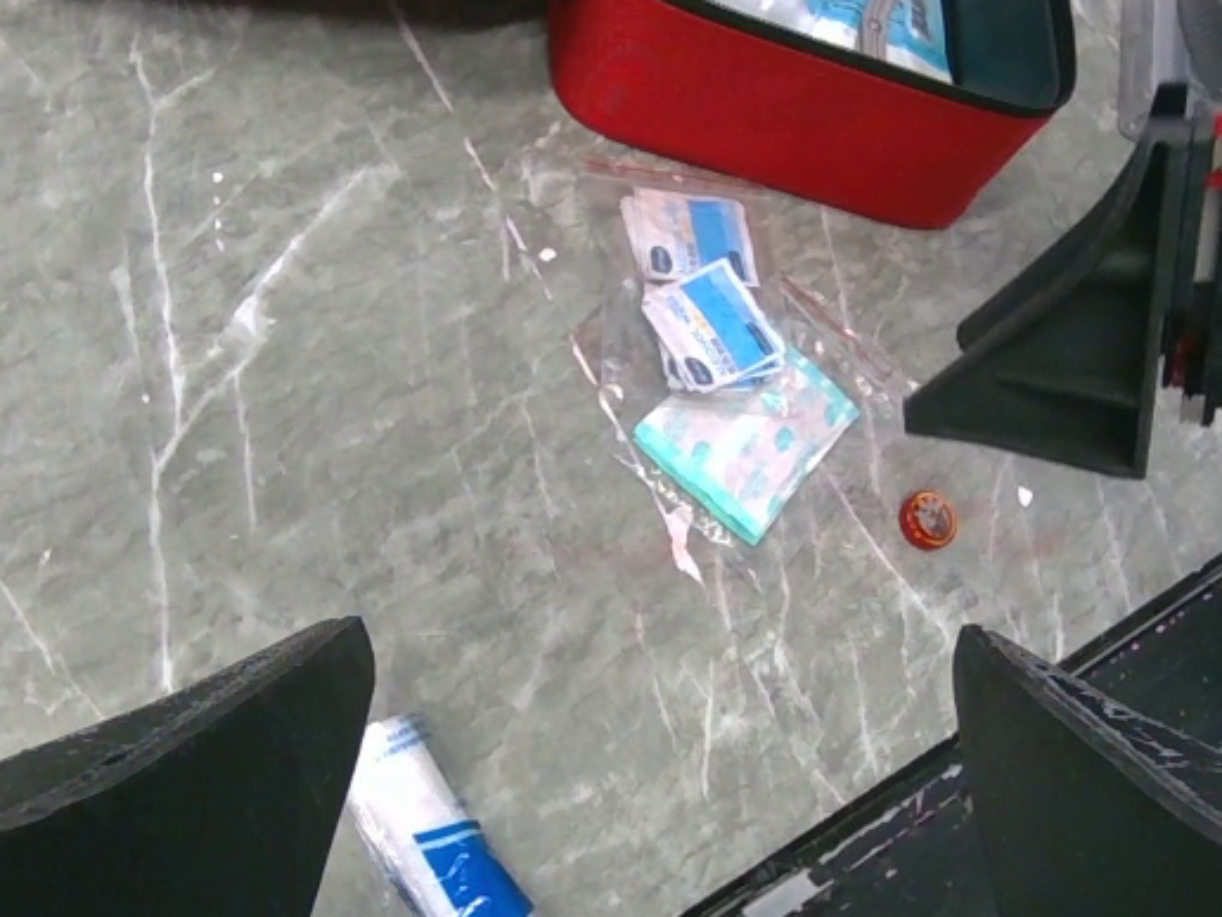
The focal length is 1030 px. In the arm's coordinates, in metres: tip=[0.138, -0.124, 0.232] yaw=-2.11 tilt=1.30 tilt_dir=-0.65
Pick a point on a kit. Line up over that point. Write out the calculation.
Kit: pixel (699, 81)
Going straight down, the gripper lands at: (442, 800)
Gap right in the image ≈ 0.068 m
Gap up in the image ≈ 0.289 m
Image right, in the arm's axes = (cos(yaw), sin(yaw)) = (cos(-2.11), sin(-2.11)) = (-0.513, -0.858)
Image up, in the arm's axes = (-sin(yaw), cos(yaw)) = (0.858, -0.513)
Move = gap right × image right + gap up × image up = 0.068 × (-0.513, -0.858) + 0.289 × (0.858, -0.513) = (0.213, -0.207) m
Target = tip + move = (0.138, -0.124) + (0.213, -0.207) = (0.351, -0.331) m
Distance to move = √(0.213² + (-0.207)²) = 0.297 m
Lined up already (within 0.02 m)? 0.297 ≥ 0.02, so no
